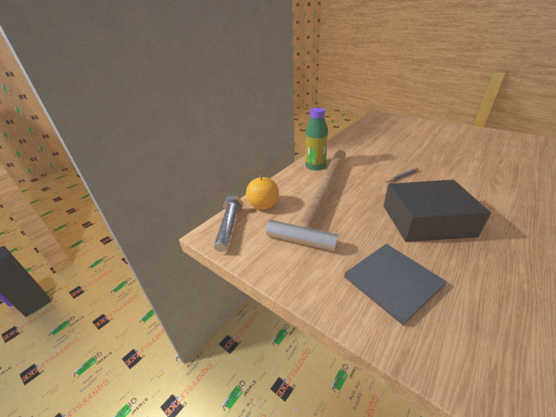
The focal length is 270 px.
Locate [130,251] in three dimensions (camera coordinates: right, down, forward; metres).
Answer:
(-0.412, 0.121, 0.757)

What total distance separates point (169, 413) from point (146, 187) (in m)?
0.841

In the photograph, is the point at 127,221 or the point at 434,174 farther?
the point at 127,221

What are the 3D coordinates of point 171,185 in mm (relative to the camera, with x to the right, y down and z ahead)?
(-311, -68, 791)

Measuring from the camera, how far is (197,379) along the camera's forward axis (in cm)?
107.2

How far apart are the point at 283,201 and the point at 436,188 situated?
0.260m

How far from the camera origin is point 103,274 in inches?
60.80

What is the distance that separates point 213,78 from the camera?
30.97 inches

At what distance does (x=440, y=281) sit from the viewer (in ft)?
1.126

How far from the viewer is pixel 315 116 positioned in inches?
21.73

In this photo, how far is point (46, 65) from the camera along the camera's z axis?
0.497 m

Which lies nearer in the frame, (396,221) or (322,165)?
(396,221)

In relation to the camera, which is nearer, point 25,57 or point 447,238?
point 447,238

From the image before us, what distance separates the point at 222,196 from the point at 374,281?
718mm

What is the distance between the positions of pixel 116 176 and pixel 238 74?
0.476 metres

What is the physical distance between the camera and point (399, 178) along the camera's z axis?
560 millimetres

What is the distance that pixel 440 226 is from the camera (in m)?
0.399

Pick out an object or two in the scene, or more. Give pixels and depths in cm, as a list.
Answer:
- bolt (227, 222): 43.9 cm
- hammer (311, 215): 44.2 cm
- pencil (403, 174): 56.3 cm
- bottle (316, 140): 57.2 cm
